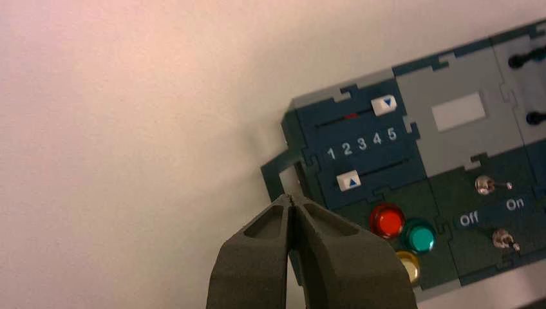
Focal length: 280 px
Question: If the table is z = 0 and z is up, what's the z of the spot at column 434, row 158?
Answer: 85 millimetres

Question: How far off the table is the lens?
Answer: 342 millimetres

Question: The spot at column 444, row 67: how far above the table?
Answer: 85 millimetres

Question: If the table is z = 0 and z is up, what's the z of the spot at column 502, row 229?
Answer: 86 millimetres

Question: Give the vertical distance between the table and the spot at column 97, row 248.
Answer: 0 millimetres

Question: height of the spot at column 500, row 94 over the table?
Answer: 85 millimetres

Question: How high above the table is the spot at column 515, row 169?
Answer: 85 millimetres

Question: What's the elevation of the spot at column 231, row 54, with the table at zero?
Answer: 0 millimetres

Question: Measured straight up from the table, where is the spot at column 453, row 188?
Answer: 85 millimetres

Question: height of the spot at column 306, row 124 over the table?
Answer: 86 millimetres

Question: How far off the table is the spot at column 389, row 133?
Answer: 86 millimetres

